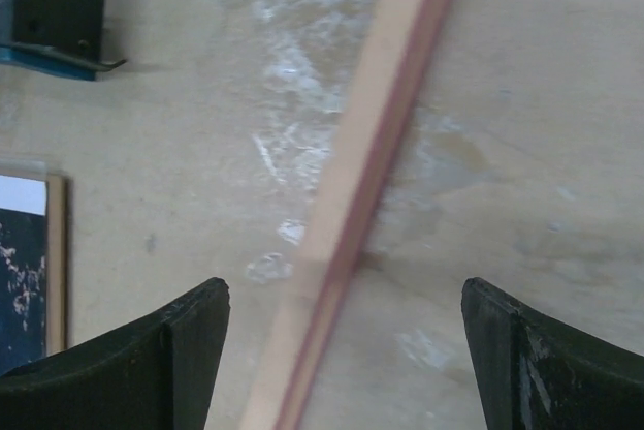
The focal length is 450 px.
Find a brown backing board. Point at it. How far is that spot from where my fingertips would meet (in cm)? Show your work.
Where the fingertips would meet: at (345, 287), depth ≈ 15.0 cm
Brown backing board: at (263, 427), depth ≈ 21.3 cm
Ahead = object depth − fingertip depth = 21.3 − 15.0 = 6.3 cm
Right of the fingertips ≈ -4.0 cm
Down from the fingertips ≈ 7.4 cm
Total distance = √(ahead² + right² + down²) = √(6.3² + (-4.0)² + 7.4²) = 10.5 cm
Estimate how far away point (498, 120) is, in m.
0.171
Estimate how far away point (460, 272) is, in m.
0.182
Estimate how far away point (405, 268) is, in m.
0.187
